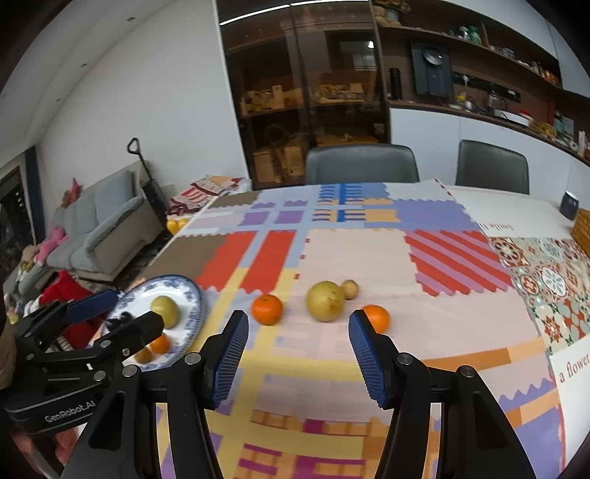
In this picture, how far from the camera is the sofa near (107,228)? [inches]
The sofa near (107,228) lies at roughly 51.6 in from the camera.
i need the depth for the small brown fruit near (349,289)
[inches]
In camera coordinates, the small brown fruit near (349,289) has a depth of 11.5 in.
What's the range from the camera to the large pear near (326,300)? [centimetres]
The z-distance from the camera to the large pear near (326,300) is 25.6 cm.
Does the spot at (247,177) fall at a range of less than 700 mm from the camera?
no
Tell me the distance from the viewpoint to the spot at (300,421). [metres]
The depth of the spot at (300,421) is 0.182 m.
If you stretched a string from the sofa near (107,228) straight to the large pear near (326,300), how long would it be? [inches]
The sofa near (107,228) and the large pear near (326,300) sit about 73.9 in from each other.
